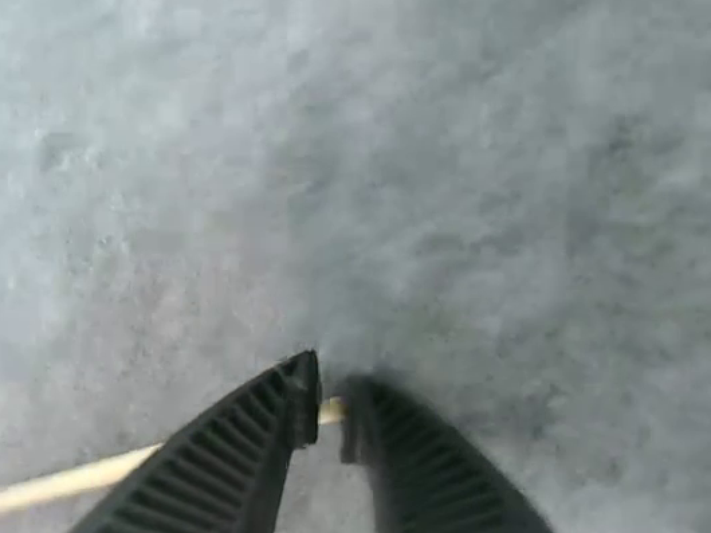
Query: Which one is less deep in the scene, the spot at (8, 101) or the spot at (179, 74)?
Result: The spot at (179, 74)
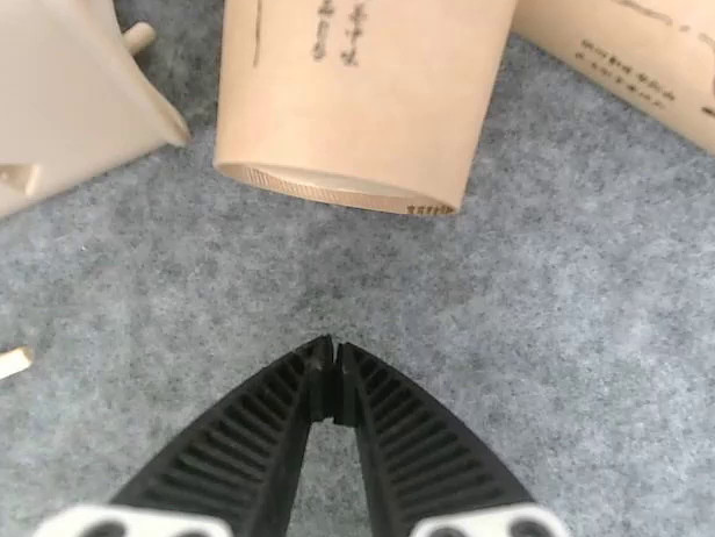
Query: Which one is less deep in the scene, the spot at (238, 42) or the spot at (28, 281)?
Result: The spot at (238, 42)
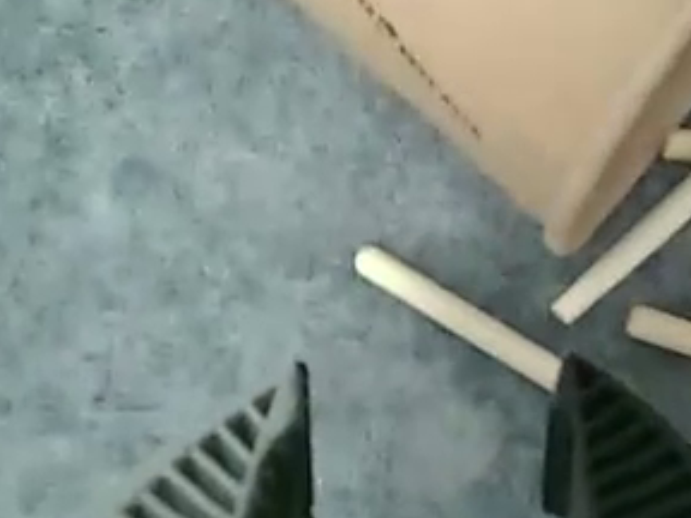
Query: Which one is less deep in the scene, the spot at (401, 231) or the spot at (596, 413)?
Result: The spot at (596, 413)
